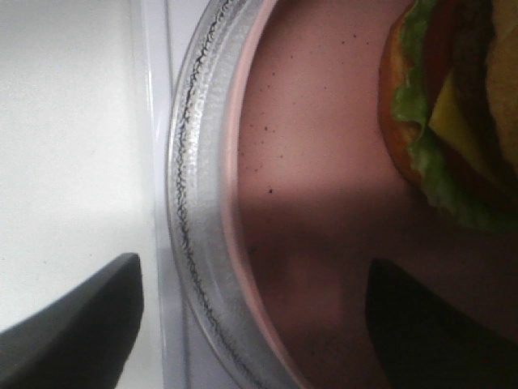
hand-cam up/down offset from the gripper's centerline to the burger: up 0.049 m
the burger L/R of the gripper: right
